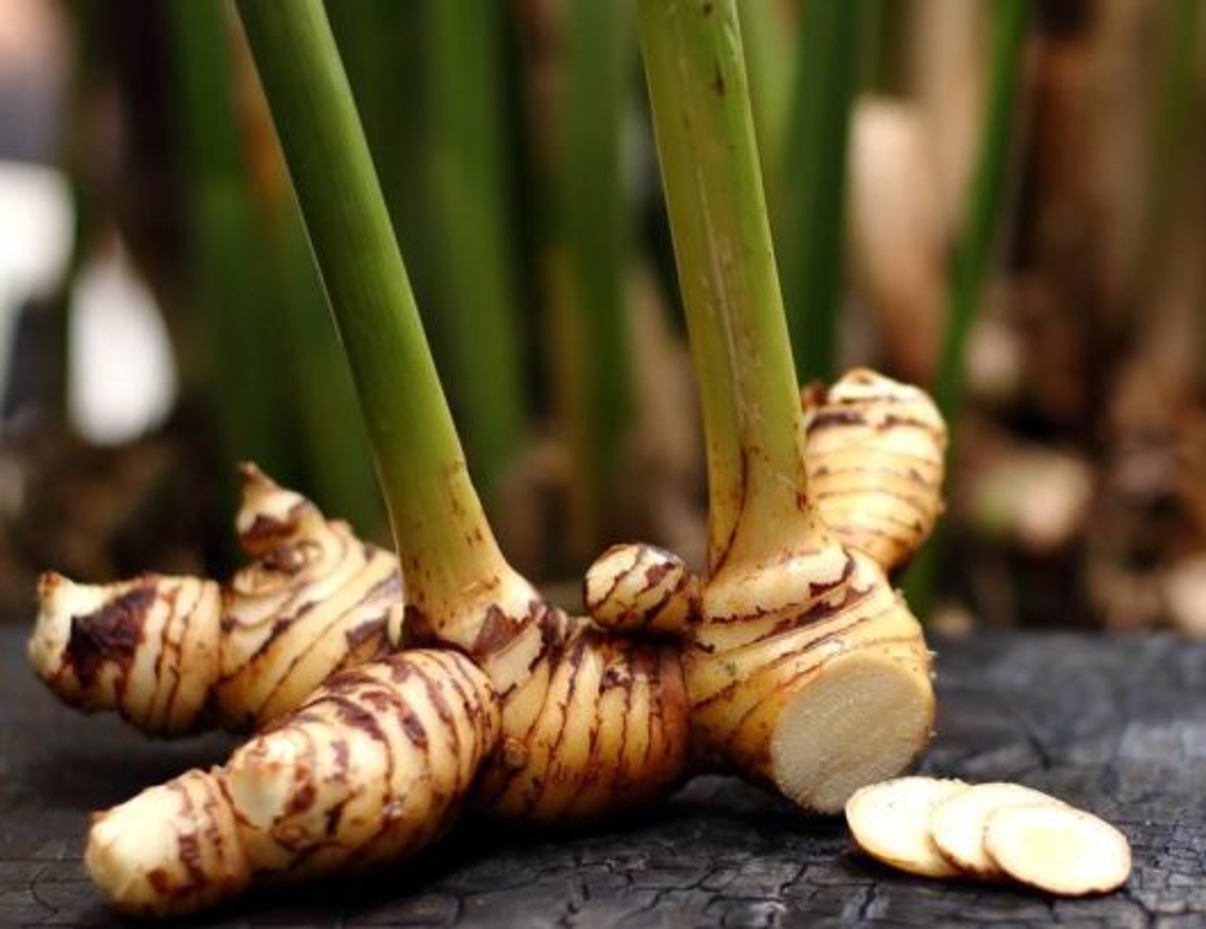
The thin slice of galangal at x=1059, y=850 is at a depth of 0.527 m.
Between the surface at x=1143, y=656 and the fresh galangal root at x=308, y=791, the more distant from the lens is the surface at x=1143, y=656.
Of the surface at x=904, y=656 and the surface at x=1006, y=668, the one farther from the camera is the surface at x=1006, y=668.
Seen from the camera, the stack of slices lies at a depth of 0.528 m.
